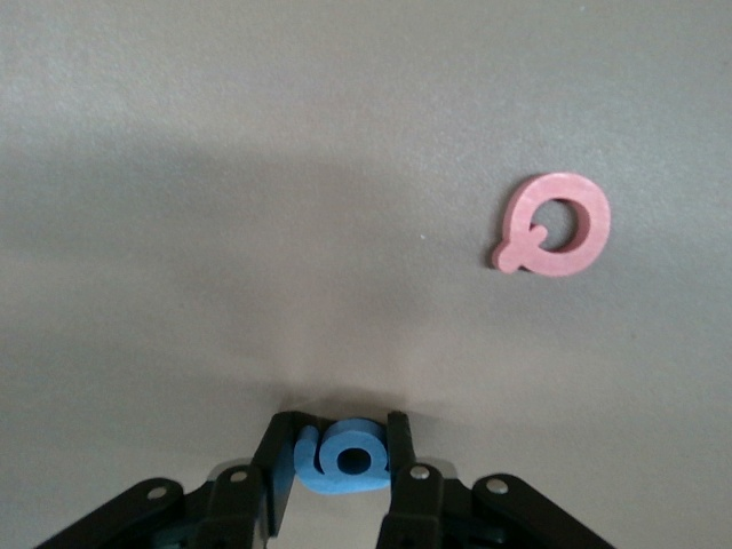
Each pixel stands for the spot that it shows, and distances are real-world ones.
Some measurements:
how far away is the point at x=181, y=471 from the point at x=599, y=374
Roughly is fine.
approximately 16 cm
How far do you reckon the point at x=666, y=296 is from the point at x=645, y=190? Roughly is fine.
approximately 4 cm
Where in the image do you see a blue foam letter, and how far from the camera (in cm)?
x=344, y=459, 15 cm
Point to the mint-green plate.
I don't see the mint-green plate anywhere in the frame.
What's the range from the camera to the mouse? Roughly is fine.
I can't answer that: there isn't a mouse in the photo.
